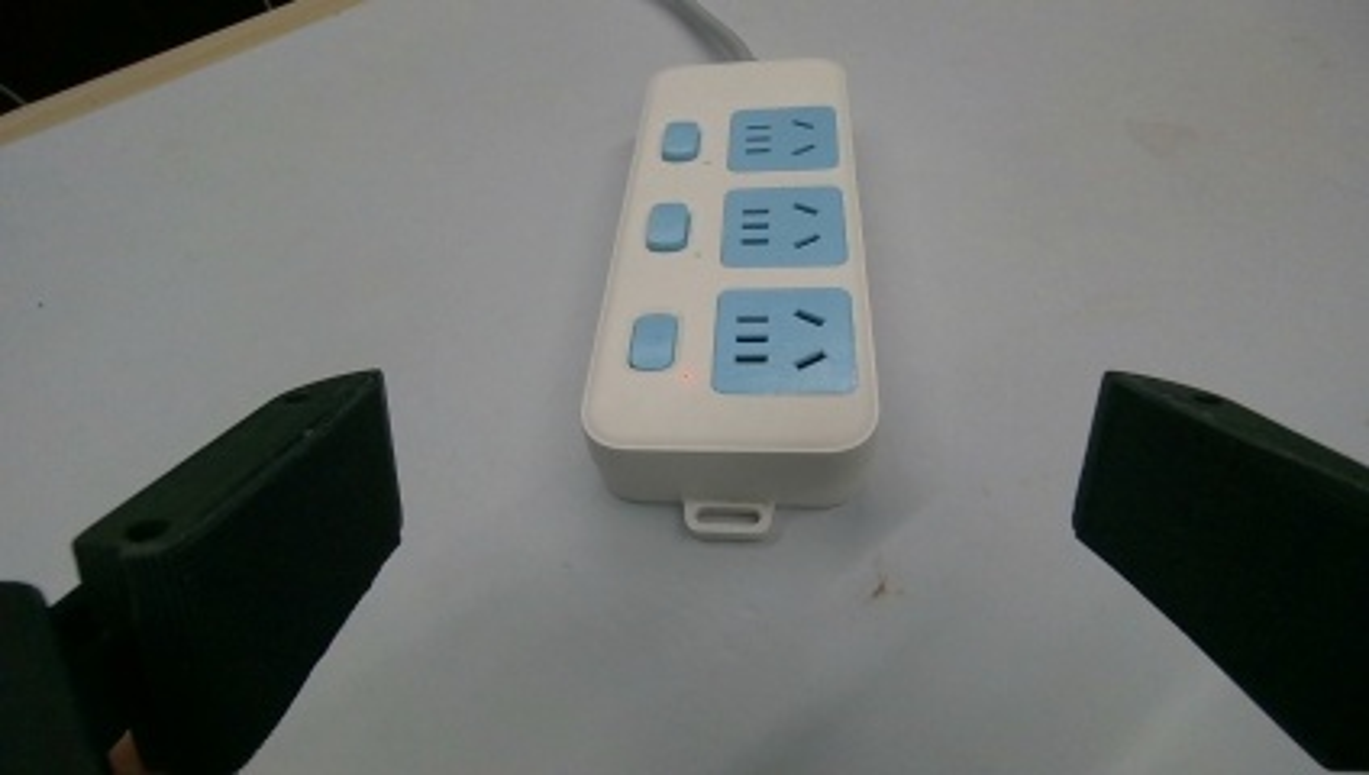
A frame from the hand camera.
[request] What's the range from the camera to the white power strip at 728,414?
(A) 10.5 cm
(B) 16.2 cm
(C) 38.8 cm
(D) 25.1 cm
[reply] (B)
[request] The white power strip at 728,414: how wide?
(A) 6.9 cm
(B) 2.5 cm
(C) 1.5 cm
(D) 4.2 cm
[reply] (A)
